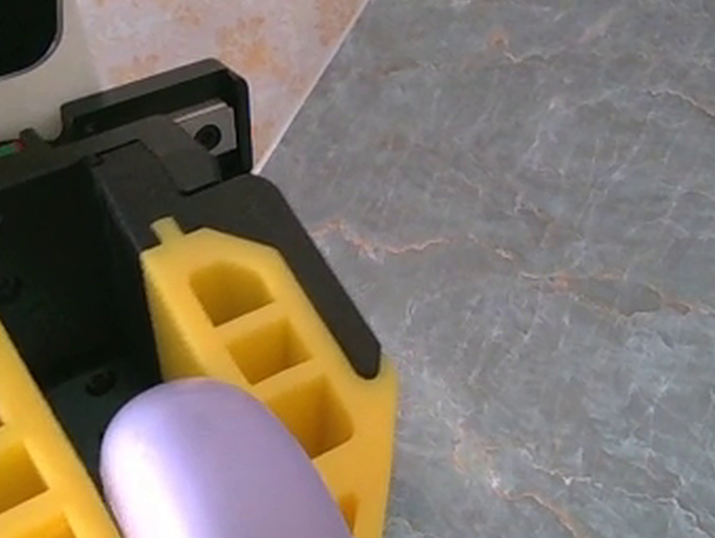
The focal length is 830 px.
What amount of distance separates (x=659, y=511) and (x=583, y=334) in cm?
8.9

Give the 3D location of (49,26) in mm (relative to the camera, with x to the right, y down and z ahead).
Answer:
(-41, -33, 110)

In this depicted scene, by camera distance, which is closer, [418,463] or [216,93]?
[216,93]

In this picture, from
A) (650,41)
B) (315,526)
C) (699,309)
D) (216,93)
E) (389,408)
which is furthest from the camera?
(650,41)

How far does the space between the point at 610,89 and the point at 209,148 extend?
321 millimetres

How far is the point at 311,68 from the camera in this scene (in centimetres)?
76.0

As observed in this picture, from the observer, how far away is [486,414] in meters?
0.41

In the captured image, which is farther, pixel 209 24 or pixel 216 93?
pixel 209 24

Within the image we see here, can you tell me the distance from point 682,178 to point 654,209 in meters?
0.02

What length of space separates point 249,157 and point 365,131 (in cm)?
43.2

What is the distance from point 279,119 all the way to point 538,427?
1.534 feet

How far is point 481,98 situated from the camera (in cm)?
50.5

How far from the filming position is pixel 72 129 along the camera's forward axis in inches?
5.66

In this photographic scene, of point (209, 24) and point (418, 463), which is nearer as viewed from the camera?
point (418, 463)

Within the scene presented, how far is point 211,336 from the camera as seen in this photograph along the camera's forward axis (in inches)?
4.58

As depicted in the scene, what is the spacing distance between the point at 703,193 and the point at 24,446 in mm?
333

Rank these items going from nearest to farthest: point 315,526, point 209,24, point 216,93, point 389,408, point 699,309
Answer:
point 315,526
point 389,408
point 216,93
point 699,309
point 209,24

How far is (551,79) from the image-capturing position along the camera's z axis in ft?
1.53

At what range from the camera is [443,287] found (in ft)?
1.54

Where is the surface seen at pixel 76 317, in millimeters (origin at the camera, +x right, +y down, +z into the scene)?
(-50, 9, 144)

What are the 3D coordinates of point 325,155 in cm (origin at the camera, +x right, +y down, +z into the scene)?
(-2.4, -8.4, 62.0)

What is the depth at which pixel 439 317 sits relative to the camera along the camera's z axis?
46.2 cm

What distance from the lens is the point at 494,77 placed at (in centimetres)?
50.5
